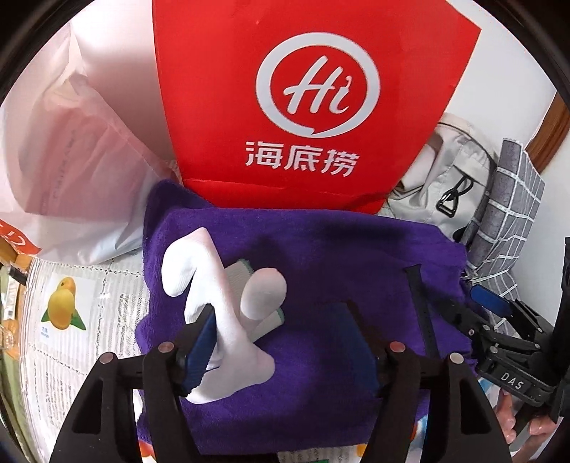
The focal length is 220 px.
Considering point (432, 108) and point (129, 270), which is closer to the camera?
point (432, 108)

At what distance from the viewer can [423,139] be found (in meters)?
0.15

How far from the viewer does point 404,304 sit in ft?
0.71

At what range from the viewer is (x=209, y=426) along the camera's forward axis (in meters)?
0.12

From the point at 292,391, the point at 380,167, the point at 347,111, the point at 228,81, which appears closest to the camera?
the point at 228,81

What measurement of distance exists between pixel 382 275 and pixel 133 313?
0.27 meters

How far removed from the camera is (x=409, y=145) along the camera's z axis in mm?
158

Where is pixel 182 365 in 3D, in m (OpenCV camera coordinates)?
(-0.036, 0.043, 0.066)

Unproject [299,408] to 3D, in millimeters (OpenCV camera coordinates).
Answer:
(15, 138, 150)

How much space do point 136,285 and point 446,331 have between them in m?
0.35

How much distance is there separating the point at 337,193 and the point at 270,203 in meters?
0.07

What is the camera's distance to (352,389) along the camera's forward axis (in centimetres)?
16.6

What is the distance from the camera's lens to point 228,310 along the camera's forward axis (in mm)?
107

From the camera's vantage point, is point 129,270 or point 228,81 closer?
point 228,81

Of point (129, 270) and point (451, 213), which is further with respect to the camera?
point (451, 213)

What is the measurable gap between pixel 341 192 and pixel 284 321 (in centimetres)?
13.6

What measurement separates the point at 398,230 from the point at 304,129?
16.7 centimetres

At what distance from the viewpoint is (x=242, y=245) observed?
8.10 inches

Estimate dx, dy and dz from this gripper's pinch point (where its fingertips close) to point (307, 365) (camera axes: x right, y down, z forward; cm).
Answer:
(2.3, 7.1, 4.4)

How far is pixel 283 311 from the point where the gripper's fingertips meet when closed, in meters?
0.07

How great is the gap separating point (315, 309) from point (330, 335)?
0.03m

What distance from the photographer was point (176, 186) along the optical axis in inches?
7.66

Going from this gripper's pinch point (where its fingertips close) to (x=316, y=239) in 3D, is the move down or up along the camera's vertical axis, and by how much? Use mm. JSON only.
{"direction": "up", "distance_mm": 44}

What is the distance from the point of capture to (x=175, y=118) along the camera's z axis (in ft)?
0.43

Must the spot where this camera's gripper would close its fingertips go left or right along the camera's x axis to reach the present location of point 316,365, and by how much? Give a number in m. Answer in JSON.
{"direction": "right", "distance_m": 0.032}

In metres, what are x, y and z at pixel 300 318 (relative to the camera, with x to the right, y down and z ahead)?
(0.017, 0.066, 0.196)

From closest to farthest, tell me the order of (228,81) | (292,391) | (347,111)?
(228,81), (347,111), (292,391)
